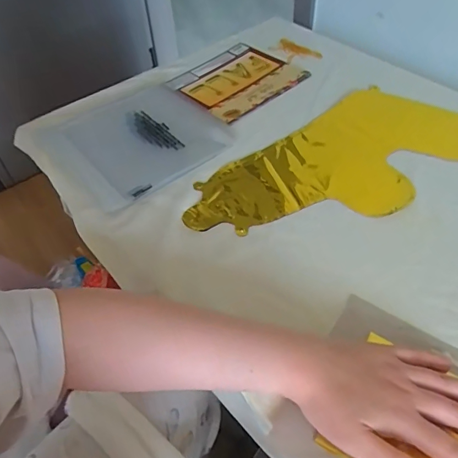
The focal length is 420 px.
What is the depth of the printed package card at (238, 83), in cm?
70.5
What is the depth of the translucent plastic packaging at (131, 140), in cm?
60.6
